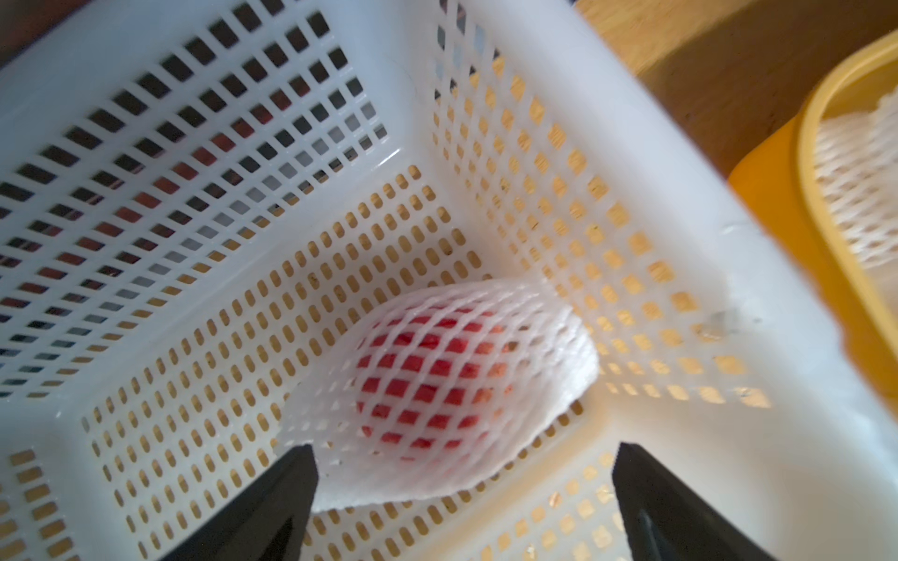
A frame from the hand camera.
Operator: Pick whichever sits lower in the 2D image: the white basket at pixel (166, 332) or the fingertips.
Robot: The fingertips.
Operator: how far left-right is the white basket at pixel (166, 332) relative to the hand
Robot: 174 mm to the left.
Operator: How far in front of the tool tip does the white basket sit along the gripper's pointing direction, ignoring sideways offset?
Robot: 92 mm.
